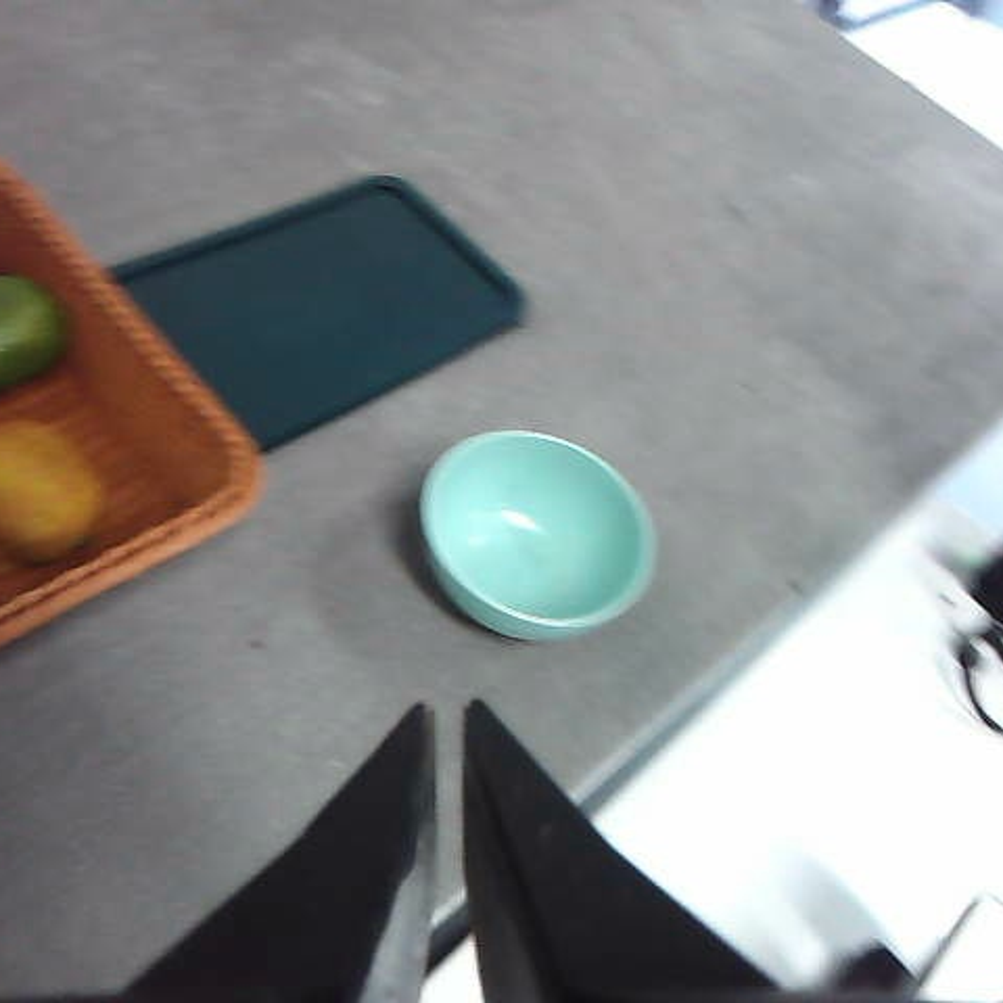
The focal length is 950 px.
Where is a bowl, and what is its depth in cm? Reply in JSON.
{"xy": [540, 533], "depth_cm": 54.9}
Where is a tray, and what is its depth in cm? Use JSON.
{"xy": [316, 304], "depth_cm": 62.3}
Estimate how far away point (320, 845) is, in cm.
8.7
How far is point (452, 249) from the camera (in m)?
0.683
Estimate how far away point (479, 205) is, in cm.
72.4
